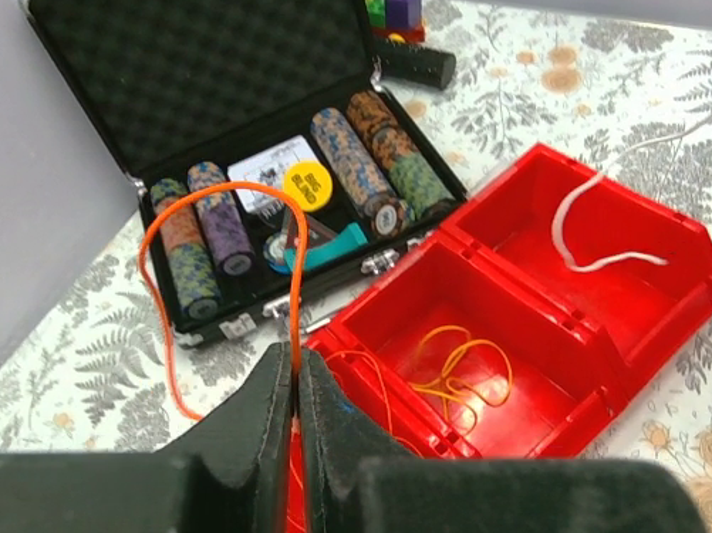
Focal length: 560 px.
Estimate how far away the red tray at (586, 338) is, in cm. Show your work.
Real size ≈ 18.3 cm
Edges: (445, 221), (623, 409)
Size in pixels = √((623 - 445)² + (409 - 221)²) = 259 px
Depth = focal length × real size / size in pixels = 560 × 18.3 / 259 = 39.6 cm
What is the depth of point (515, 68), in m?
0.625
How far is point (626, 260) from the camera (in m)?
0.457
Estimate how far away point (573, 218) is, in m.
0.473
